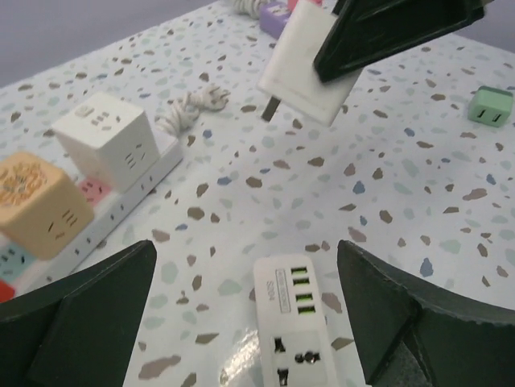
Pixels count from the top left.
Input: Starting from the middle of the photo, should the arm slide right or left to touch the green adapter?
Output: Right.
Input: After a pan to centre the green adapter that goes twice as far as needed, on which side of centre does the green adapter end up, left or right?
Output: Left.
